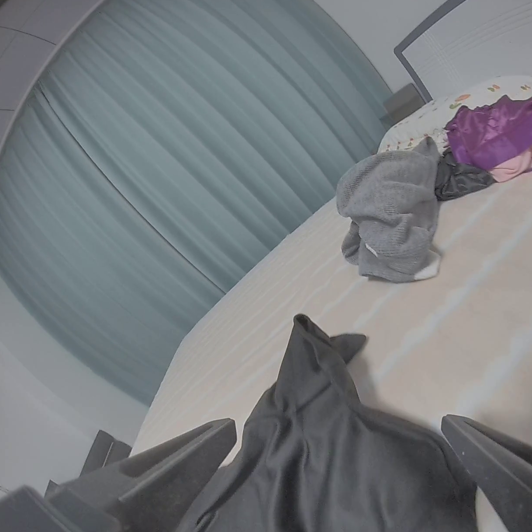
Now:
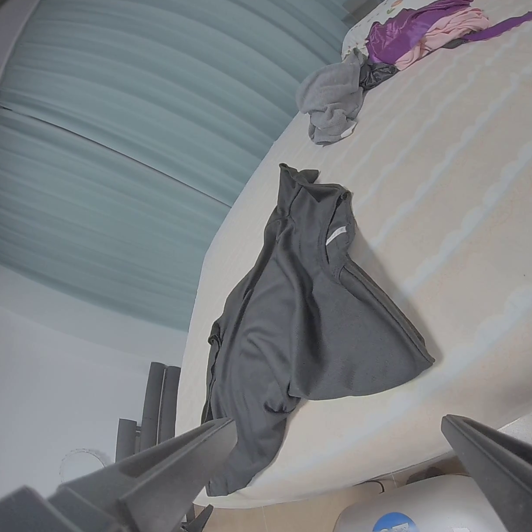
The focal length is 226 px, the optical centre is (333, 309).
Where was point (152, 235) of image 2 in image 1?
[134, 297]
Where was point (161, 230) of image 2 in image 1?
[145, 295]
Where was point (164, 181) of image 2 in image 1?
[160, 244]
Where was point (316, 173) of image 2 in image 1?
[360, 342]
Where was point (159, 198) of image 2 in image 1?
[150, 261]
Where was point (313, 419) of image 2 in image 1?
out of view
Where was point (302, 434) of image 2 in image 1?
out of view
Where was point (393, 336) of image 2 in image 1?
out of view
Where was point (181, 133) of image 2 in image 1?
[192, 198]
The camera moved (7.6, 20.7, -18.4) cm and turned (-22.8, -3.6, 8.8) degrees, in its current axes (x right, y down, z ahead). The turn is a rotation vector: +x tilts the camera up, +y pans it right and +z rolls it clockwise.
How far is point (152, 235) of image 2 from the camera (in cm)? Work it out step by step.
In image 1: (134, 297)
Lens distortion: too large to triangulate
Depth ≈ 148.1 cm
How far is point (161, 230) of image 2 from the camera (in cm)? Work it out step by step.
In image 1: (145, 295)
Lens distortion: too large to triangulate
Depth ≈ 148.3 cm
